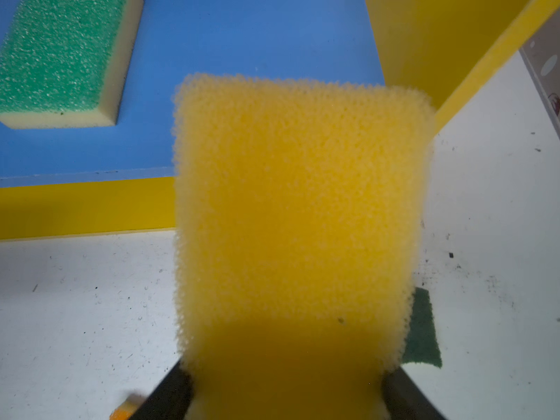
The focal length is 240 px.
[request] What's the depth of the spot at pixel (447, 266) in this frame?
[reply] approximately 26.8 cm
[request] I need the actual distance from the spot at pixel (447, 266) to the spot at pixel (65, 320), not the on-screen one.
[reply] approximately 42.5 cm
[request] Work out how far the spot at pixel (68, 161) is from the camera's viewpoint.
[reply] approximately 15.5 cm
